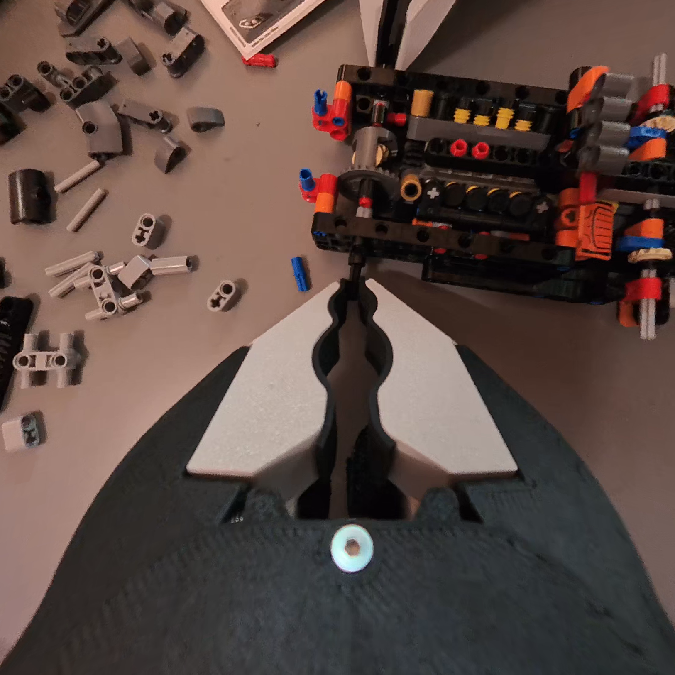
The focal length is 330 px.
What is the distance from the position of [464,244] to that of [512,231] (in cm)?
2.0

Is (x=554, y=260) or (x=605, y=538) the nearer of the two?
(x=605, y=538)

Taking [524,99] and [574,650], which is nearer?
[574,650]

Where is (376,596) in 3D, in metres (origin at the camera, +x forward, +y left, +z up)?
(0.046, -0.006, -0.034)

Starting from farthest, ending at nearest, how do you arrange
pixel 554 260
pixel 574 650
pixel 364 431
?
pixel 364 431, pixel 554 260, pixel 574 650

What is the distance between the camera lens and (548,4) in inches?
5.79

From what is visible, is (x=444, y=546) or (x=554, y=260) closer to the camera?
(x=444, y=546)

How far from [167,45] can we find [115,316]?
13.6 cm

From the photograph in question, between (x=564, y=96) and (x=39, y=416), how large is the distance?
0.858 feet

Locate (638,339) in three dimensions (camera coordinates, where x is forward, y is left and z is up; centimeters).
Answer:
(14.4, -13.7, 0.0)

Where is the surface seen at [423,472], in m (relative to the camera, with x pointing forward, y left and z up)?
(0.067, -0.017, -0.026)

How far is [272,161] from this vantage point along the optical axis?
0.157m

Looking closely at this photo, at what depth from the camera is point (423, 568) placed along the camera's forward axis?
0.049 m

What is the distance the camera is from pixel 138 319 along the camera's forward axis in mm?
160

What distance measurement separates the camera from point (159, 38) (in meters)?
0.161

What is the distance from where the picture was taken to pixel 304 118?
0.156 meters

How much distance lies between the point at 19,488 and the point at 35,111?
0.177m

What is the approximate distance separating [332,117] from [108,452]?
175 millimetres

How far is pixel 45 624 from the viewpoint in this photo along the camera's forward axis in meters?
0.050

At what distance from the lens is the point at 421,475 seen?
0.068m

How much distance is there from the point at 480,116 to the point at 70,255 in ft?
0.628

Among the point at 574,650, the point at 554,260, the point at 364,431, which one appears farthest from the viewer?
the point at 364,431

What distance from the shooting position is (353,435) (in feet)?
0.501
